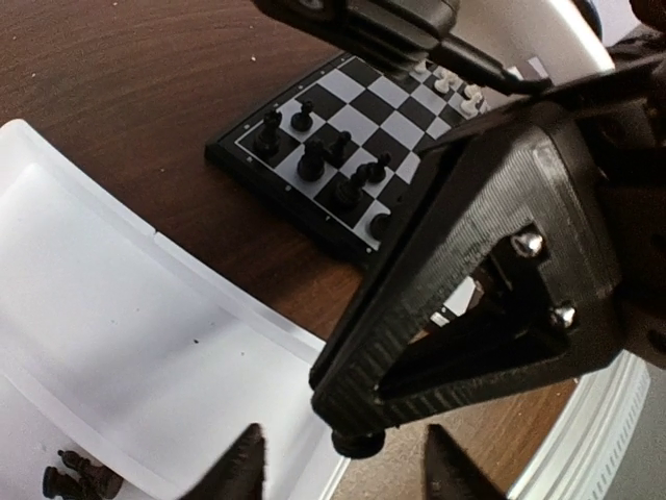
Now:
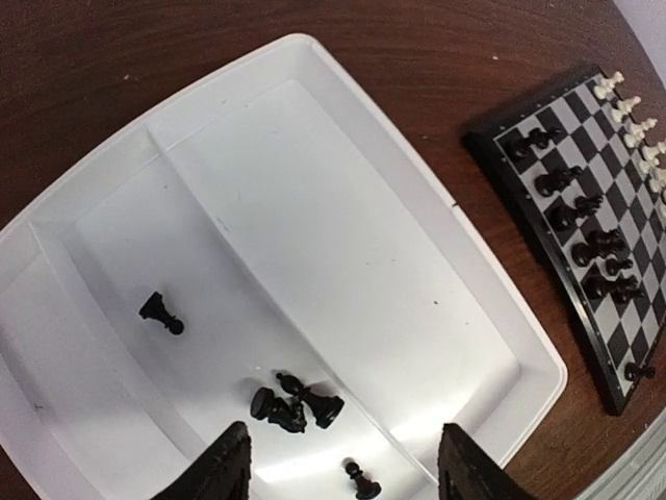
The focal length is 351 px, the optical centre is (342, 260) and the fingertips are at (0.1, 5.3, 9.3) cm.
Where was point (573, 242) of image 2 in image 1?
[369, 217]
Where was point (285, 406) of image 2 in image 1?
[73, 482]
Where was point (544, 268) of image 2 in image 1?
[341, 260]
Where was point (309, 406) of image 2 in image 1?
[88, 478]
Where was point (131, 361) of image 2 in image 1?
out of view
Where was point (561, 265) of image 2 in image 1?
[360, 249]
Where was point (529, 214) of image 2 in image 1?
[294, 207]
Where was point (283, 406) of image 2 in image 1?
[70, 482]
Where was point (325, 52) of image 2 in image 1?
[33, 132]
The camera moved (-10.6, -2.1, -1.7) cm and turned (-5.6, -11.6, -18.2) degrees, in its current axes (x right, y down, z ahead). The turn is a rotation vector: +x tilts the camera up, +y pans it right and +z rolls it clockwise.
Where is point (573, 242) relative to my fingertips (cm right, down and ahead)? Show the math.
Same point in image 1: (369, 217)
Lens distortion: too large to triangulate
Estimated depth ≈ 23.3 cm
Right of the camera ≈ 18.0 cm
Down from the camera ≈ -1.4 cm
From the fingertips = (right, down, depth) − fingertips = (18.0, -1.4, 23.3) − (0.1, 5.3, 9.3) = (17.9, -6.7, 14.0) cm
Between the fingers? no
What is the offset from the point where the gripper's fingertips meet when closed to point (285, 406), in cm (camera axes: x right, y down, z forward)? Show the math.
Same point in image 1: (73, 482)
Lens distortion: too large to triangulate
Estimated depth ≈ 16.7 cm
Right of the camera ≈ -2.9 cm
Down from the camera ≈ 7.4 cm
From the fingertips = (right, down, depth) − fingertips = (-2.9, 7.4, 16.7) − (0.1, 5.3, 9.3) = (-3.0, 2.1, 7.4) cm
Between the fingers? no
